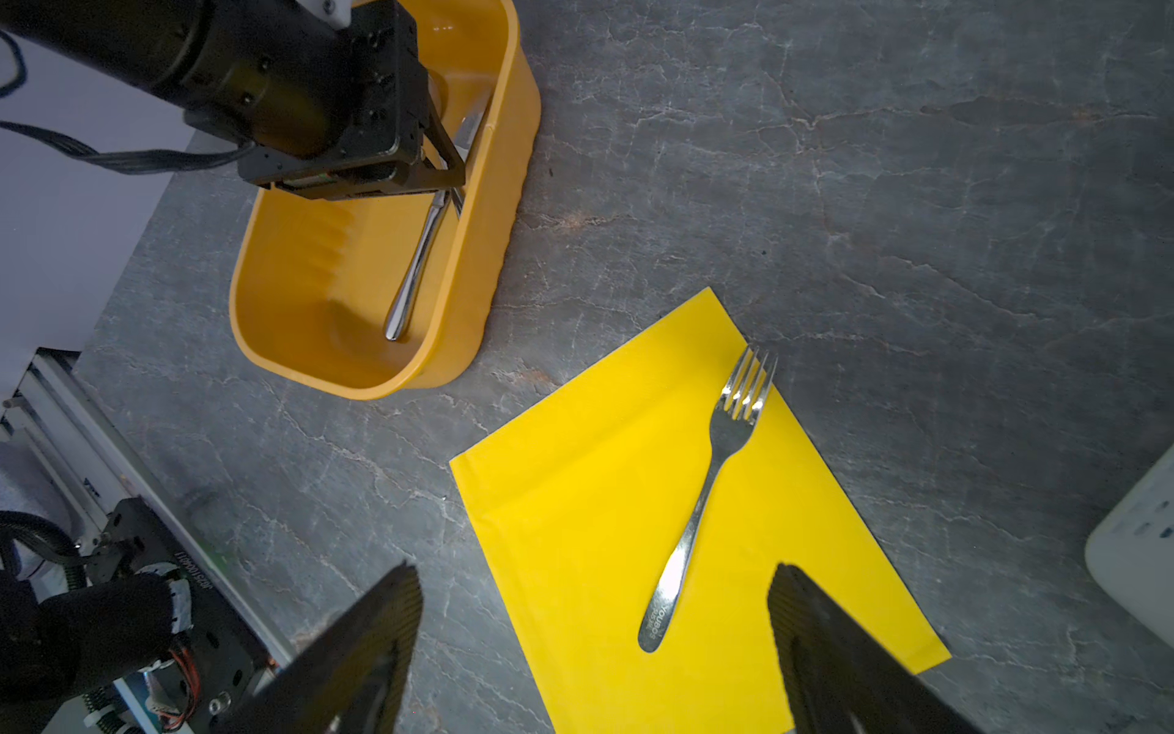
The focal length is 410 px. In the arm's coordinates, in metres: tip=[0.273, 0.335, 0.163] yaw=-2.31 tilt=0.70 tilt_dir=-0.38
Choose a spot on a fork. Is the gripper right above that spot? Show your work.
Fork: at (705, 502)
Going straight down, the gripper lands at: (663, 494)
Gap right in the picture ≈ 0.023 m
Gap up in the picture ≈ -0.002 m
Picture right, in the arm's axes = (cos(yaw), sin(yaw)) = (cos(-2.31), sin(-2.31)) = (-0.674, -0.739)
Picture up, in the arm's axes = (-sin(yaw), cos(yaw)) = (0.739, -0.674)
Move = gap right * picture right + gap up * picture up = 0.023 * (-0.674, -0.739) + (-0.002) * (0.739, -0.674) = (-0.017, -0.016) m
Target = tip + move = (0.273, 0.335) + (-0.017, -0.016) = (0.256, 0.319) m
Length of the move = sqrt((-0.017)^2 + (-0.016)^2) = 0.023 m
Lined up (within 0.02 m)? 0.023 >= 0.02, so no
